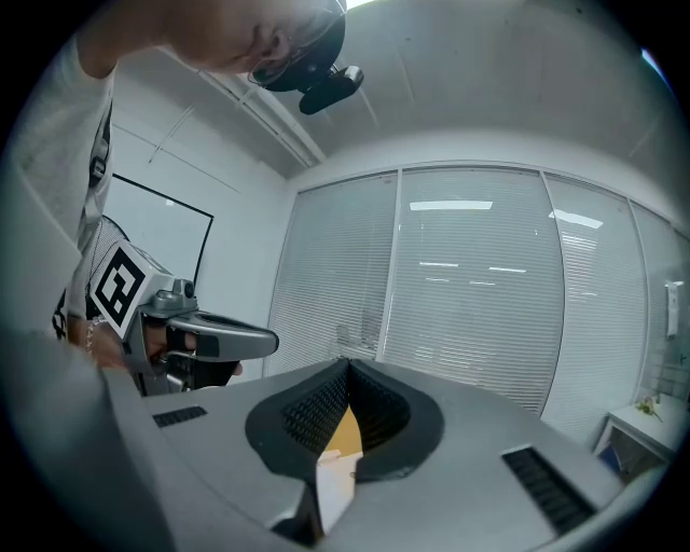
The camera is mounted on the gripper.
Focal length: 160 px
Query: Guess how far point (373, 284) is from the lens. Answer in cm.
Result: Looks like 111.5 cm.
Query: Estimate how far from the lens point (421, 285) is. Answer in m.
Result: Approximately 0.985 m.
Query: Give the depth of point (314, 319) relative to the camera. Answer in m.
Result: That's 1.264 m.
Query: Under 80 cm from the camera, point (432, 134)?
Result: No.
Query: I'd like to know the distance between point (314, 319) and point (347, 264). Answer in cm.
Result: My estimate is 51.3 cm.
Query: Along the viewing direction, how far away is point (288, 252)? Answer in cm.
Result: The camera is 153.6 cm from point (288, 252).
